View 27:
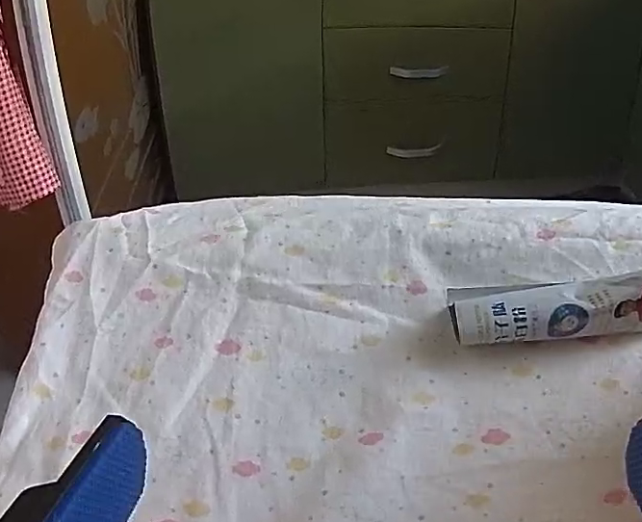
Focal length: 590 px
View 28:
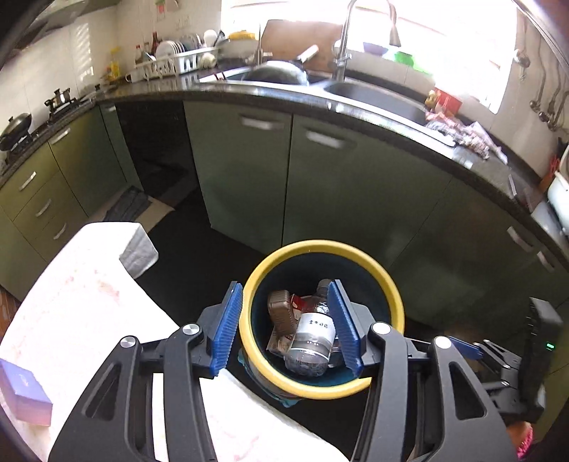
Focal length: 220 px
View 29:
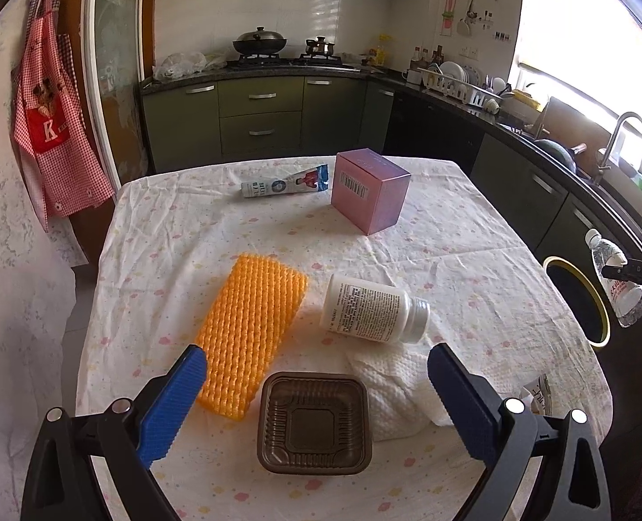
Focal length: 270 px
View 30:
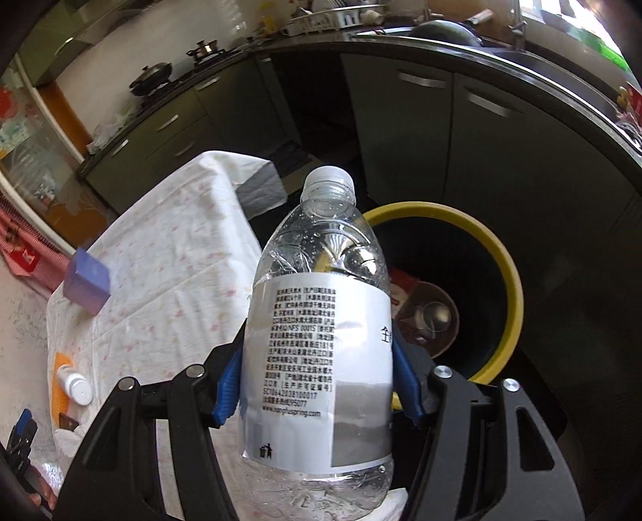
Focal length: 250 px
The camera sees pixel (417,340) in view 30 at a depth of 31 centimeters.
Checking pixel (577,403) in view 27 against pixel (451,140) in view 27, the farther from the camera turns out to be pixel (451,140) in view 27.
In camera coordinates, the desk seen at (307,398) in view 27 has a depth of 24 centimeters.
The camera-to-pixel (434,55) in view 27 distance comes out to 135 centimeters.
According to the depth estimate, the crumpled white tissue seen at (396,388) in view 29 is 18 centimeters from the camera.
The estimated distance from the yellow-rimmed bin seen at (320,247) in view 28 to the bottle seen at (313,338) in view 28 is 14 centimeters.
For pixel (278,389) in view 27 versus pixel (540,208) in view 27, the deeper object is pixel (540,208) in view 27.
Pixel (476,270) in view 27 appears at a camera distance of 28 centimeters.
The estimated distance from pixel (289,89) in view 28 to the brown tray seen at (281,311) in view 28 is 52 centimeters.
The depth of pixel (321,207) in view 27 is 32 centimeters.
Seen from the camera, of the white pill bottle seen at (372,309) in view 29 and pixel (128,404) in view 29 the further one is the white pill bottle seen at (372,309) in view 29.
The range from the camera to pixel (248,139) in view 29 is 139 centimeters.
